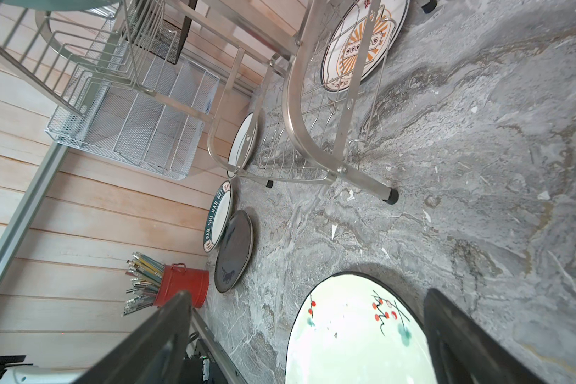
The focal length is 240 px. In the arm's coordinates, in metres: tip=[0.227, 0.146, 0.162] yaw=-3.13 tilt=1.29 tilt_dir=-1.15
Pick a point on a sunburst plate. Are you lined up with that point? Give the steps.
Sunburst plate: at (381, 33)
Going straight down, the gripper lands at: (474, 319)
Gap right in the image ≈ 0.009 m (measured in the arm's xy plane; from this camera angle, the point appears left of the landing spot)
Gap up in the image ≈ 0.341 m
Image right, in the arm's axes = (cos(yaw), sin(yaw)) = (cos(-3.13), sin(-3.13)) = (-1.000, -0.012)
Image up, in the arm's axes = (-sin(yaw), cos(yaw)) = (0.012, -1.000)
Move = gap right × image right + gap up × image up = 0.009 × (-1.000, -0.012) + 0.341 × (0.012, -1.000) = (-0.005, -0.341) m
Target = tip + move = (0.227, 0.146) + (-0.005, -0.341) = (0.222, -0.195) m
Length of the move = √((-0.005)² + (-0.341)²) = 0.341 m
Lined up (within 0.02 m)? 0.341 ≥ 0.02, so no
